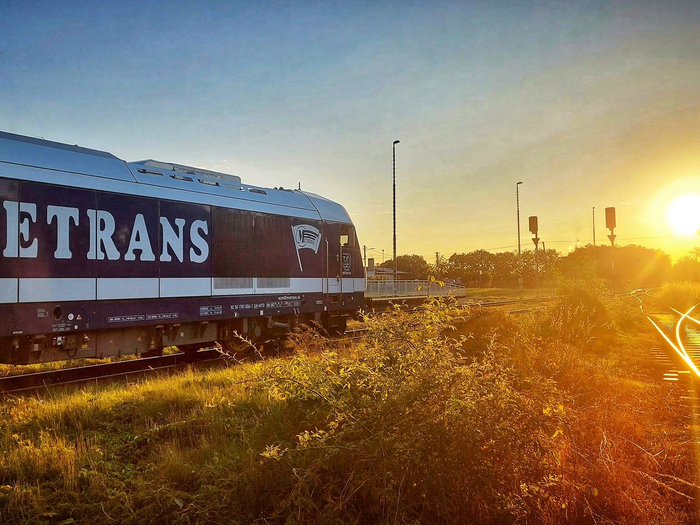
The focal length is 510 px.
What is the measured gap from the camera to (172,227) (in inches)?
427

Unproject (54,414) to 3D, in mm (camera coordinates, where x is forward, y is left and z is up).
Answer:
(6977, 4192, -2156)

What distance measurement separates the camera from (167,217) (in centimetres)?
1079

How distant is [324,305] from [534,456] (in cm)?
1110

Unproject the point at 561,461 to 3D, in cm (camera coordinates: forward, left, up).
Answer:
(481, -195, -184)

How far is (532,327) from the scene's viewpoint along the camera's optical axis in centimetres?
1548

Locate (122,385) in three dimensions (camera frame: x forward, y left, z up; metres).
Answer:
(9.40, 4.32, -2.33)

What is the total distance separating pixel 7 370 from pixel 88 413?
6242mm

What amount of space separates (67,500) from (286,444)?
206 centimetres

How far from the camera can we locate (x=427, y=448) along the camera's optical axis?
399cm

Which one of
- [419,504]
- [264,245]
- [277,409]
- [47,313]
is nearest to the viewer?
[419,504]

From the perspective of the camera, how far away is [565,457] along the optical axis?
204 inches

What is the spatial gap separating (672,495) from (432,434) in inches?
114

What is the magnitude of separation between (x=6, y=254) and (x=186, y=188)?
13.8 feet

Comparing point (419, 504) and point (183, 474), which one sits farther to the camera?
point (183, 474)

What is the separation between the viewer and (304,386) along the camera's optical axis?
5.06 metres

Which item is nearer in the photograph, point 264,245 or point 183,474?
point 183,474

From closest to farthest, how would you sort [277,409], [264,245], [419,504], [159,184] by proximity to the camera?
1. [419,504]
2. [277,409]
3. [159,184]
4. [264,245]

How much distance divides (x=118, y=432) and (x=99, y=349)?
3721mm

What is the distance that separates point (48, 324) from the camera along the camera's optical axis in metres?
8.57

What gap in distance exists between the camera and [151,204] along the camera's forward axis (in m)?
10.5

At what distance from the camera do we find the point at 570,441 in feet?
17.4
